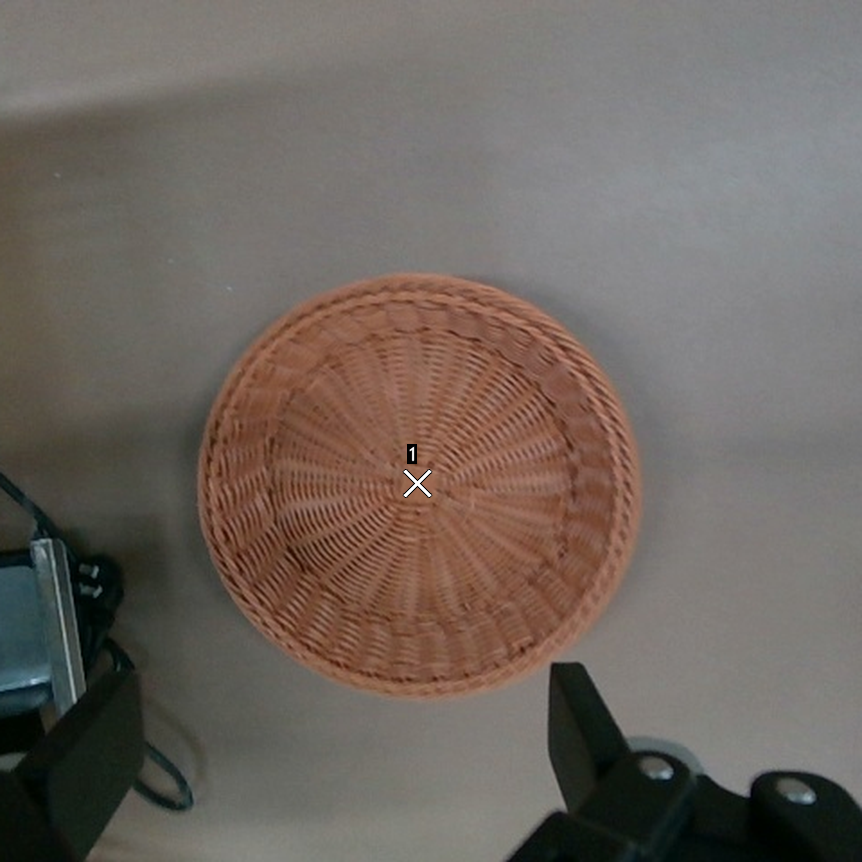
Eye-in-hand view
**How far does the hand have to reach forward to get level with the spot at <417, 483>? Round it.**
About 33 centimeters.

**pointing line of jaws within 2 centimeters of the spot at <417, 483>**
No.

